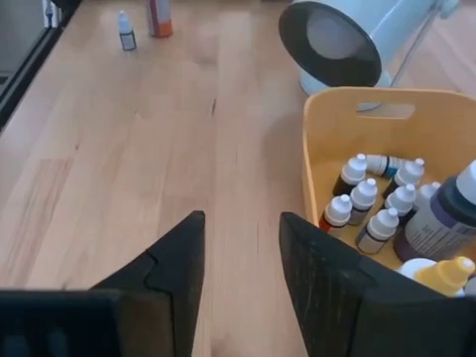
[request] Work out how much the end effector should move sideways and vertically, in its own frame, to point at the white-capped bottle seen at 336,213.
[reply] 7.4 centimetres to the right; 4.6 centimetres down
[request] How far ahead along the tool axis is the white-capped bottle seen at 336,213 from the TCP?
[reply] 10.8 centimetres
